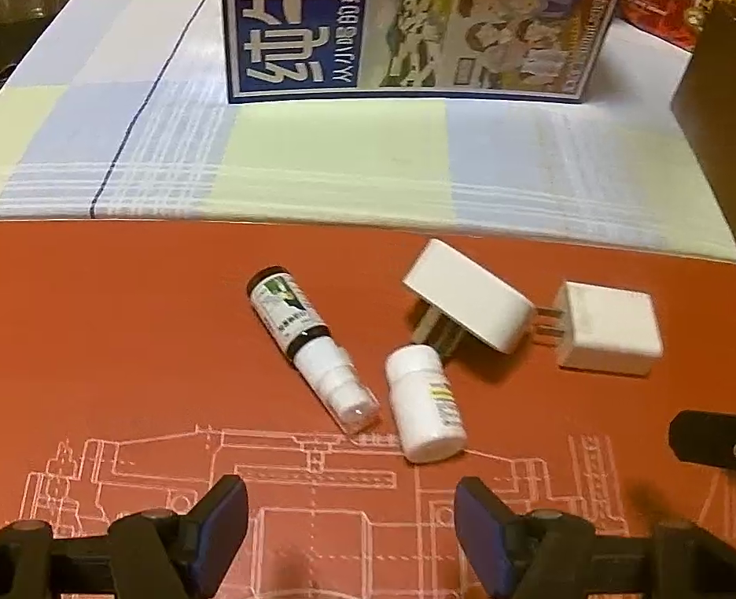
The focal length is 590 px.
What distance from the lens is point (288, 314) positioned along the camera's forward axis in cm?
26.9

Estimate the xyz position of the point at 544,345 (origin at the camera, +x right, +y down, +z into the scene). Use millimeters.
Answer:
(93, 23, 299)

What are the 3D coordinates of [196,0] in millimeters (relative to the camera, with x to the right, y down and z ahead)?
(-161, -290, 496)

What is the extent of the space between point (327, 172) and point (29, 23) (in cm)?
152.5

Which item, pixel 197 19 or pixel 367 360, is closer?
pixel 367 360

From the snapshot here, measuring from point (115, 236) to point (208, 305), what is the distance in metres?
0.080

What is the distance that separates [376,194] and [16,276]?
0.220 metres

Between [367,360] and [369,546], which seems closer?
[369,546]

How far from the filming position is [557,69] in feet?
1.348

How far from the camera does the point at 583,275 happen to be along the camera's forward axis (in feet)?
1.090

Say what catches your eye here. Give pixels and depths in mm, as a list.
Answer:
- red cardboard sheet [53,332]: 275 mm
- white charger cube [607,325]: 280 mm
- white plug adapter [466,302]: 258 mm
- spray bottle [301,342]: 263 mm
- white pill bottle [425,404]: 243 mm
- checked tablecloth [289,160]: 365 mm

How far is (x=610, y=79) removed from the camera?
478mm

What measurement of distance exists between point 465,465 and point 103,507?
0.162 m

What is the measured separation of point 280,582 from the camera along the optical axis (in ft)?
0.702

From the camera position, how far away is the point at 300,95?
0.401 meters

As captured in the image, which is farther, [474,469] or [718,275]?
[718,275]

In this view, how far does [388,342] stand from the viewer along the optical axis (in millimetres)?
291

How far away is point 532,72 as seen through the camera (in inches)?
16.19
